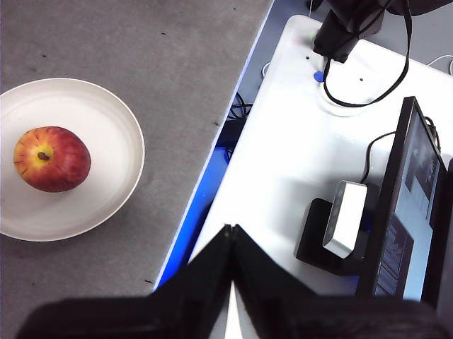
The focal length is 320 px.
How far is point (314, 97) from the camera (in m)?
0.498
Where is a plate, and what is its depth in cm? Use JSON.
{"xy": [76, 105], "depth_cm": 41.1}
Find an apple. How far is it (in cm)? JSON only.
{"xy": [52, 160], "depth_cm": 33.3}
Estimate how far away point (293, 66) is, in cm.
51.2
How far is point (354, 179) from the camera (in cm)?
46.5
